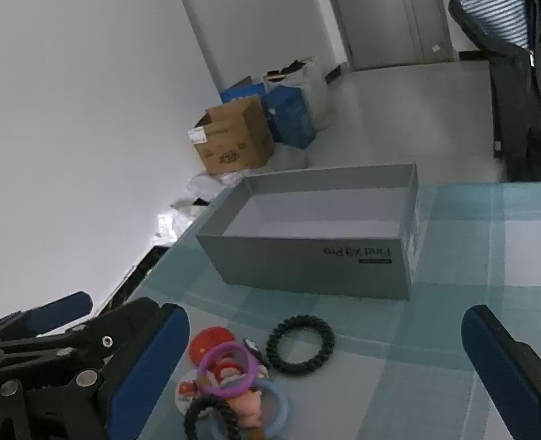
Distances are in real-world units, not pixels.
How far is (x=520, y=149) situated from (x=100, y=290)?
3.988 ft

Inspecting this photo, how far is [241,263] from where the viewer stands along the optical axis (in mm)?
283

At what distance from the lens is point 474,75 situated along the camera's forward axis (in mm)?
1586

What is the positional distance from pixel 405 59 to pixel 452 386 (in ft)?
8.25

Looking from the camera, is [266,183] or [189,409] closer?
[189,409]

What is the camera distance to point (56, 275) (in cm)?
88.2

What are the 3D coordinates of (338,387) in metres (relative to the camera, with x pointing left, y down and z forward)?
(-0.041, 0.111, 0.192)

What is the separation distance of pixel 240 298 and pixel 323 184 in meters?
0.13

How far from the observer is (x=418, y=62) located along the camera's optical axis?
2.07 metres

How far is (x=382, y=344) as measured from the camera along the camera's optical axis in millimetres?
204

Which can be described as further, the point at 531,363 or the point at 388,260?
the point at 388,260

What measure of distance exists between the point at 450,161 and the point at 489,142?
0.697 ft

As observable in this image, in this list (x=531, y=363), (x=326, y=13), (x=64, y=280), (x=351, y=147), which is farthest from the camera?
(x=326, y=13)

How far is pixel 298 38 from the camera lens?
1903 millimetres

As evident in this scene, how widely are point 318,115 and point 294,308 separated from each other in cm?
146.7

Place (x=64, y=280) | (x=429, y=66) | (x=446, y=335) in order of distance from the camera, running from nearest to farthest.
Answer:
(x=446, y=335) → (x=64, y=280) → (x=429, y=66)

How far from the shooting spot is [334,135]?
4.985 ft

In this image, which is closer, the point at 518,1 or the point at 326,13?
the point at 518,1

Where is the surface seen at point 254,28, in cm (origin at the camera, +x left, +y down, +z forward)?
(12.5, -102.8, 156.0)

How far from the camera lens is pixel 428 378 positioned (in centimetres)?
16.8

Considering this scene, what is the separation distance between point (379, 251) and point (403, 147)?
1.15 m

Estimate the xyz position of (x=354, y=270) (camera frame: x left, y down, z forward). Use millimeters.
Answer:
(-59, 36, 225)

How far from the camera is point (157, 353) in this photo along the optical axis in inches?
3.38
